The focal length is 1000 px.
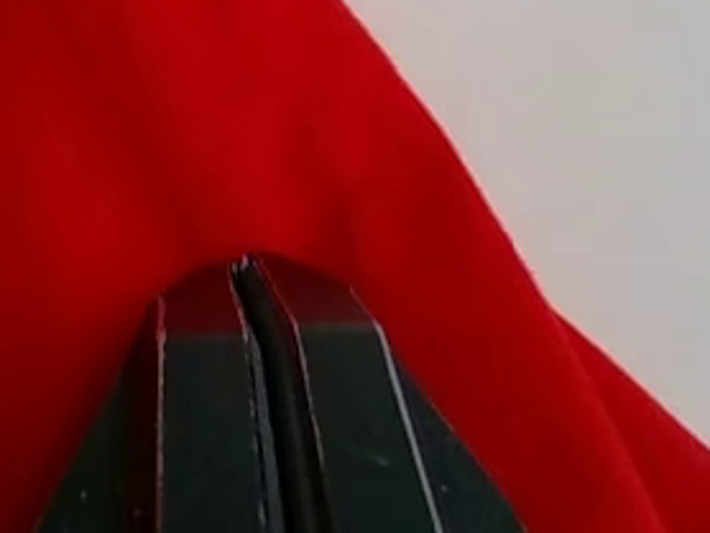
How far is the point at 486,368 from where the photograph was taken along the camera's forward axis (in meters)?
0.100

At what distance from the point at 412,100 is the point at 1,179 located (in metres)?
0.044

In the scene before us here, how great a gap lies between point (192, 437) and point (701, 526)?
0.057 metres

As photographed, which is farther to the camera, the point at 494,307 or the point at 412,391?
the point at 494,307

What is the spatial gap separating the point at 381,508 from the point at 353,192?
1.76 inches

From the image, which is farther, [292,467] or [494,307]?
[494,307]

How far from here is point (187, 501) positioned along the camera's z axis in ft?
0.205

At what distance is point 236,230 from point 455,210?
23mm

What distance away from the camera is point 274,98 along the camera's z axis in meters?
0.102

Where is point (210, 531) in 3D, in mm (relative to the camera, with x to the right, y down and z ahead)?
(-9, 16, 61)

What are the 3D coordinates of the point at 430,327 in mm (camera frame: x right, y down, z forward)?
(7, 6, 101)

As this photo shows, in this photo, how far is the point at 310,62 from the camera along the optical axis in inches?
4.10

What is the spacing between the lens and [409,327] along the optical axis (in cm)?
10.1

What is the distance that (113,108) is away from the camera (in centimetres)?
9.4

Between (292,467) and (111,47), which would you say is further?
(111,47)

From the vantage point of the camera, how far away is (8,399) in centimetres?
8.5

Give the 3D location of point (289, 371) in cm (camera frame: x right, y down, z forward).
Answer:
(-0.5, 0.7, 7.2)

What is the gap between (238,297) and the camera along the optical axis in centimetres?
8.3

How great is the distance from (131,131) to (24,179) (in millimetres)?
12

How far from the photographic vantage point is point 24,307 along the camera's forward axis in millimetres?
87
